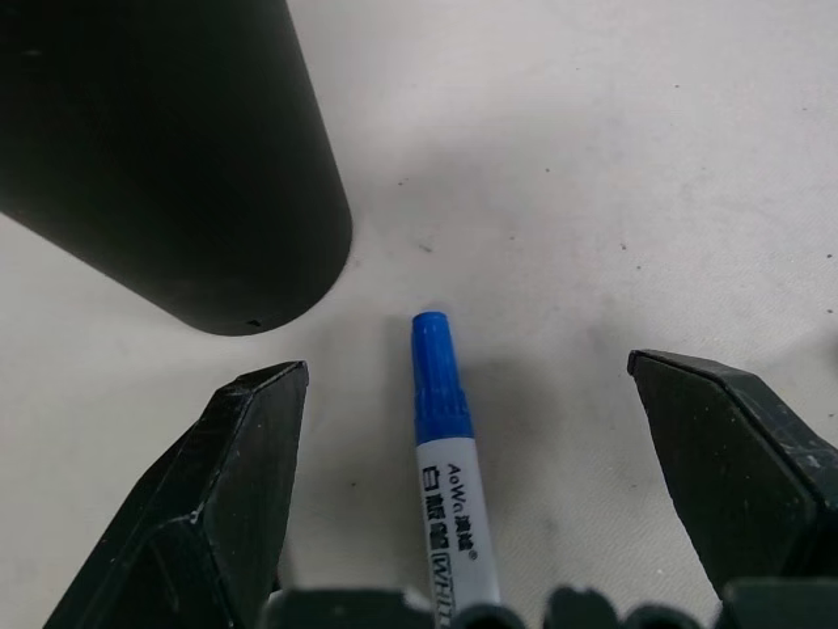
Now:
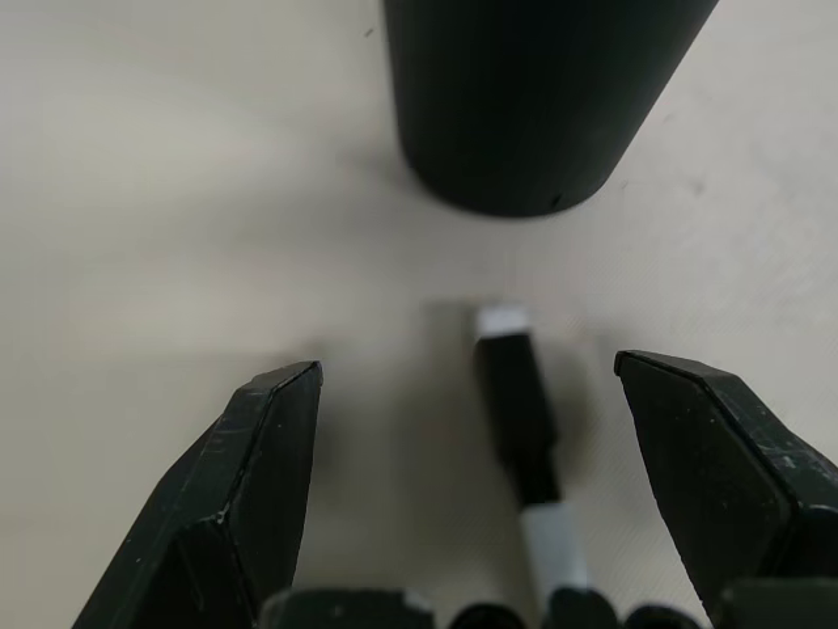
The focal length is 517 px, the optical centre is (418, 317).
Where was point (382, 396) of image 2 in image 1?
hidden
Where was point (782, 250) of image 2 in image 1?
[575, 274]
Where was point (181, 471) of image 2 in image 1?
on the gripper
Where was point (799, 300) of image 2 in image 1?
[592, 324]
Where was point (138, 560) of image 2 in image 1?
on the gripper
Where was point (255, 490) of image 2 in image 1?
on the gripper
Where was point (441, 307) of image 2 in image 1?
hidden
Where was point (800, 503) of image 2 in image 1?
on the gripper
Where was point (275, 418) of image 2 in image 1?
on the gripper
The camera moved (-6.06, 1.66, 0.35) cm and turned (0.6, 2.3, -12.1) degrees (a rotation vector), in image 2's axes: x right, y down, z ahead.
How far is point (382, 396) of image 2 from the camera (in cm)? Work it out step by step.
In image 1: hidden, so can't triangulate
Estimated depth ≈ 11.6 cm
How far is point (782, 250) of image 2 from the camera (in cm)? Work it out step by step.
In image 1: (575, 274)
Lens distortion: small
With the camera's turn undone = (575, 274) rotated by (-0.6, -2.3, 12.1) degrees = (558, 311)
Parallax in x = 558 − 782 = -224 px
Pixels from centre = 558 − 418 = 140 px
Depth = (focal length × move right − pixels from centre × move ahead) ÷ parallax = (517 × (-6.06) − 140 × 0.35) ÷ (-224) = (-3133.02 − 49) ÷ (-224) = -3182.02 ÷ (-224) = 14.2 cm
